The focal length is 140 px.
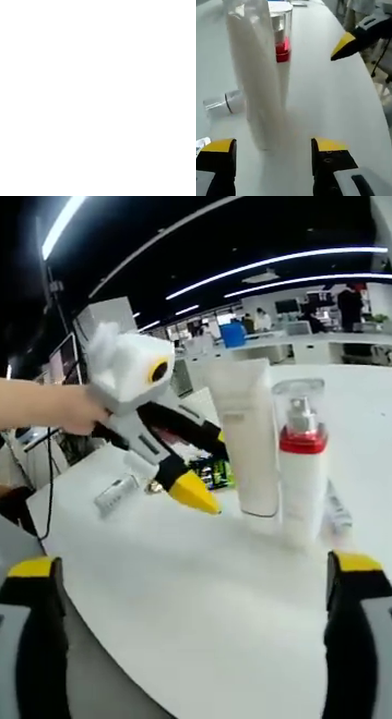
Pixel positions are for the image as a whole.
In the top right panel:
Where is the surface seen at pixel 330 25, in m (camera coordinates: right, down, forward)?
(0.171, -0.303, 0.521)

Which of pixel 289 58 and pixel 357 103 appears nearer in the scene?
pixel 289 58

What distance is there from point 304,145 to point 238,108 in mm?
118

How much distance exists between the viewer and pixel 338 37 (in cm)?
44.1

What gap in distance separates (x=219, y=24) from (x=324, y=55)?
457 mm

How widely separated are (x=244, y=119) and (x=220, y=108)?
43 mm

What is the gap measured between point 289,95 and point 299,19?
17.05 inches

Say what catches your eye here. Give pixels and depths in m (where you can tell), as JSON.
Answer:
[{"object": "red collar", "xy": [280, 38], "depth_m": 0.113}, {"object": "white tube", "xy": [256, 70], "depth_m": 0.058}, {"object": "small clear bottle", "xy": [222, 104]}]

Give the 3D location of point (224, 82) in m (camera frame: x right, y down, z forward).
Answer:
(-0.142, -0.029, 0.253)

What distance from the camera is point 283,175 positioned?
0.164m

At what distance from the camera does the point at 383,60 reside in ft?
3.389

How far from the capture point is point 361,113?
24.3 centimetres

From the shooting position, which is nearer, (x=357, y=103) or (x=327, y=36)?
(x=357, y=103)

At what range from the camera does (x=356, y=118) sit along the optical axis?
0.770ft

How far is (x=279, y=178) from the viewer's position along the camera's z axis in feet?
0.527

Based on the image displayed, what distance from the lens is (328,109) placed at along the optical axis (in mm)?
241

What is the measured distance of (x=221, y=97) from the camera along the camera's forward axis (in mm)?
196

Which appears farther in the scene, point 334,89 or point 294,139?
point 334,89
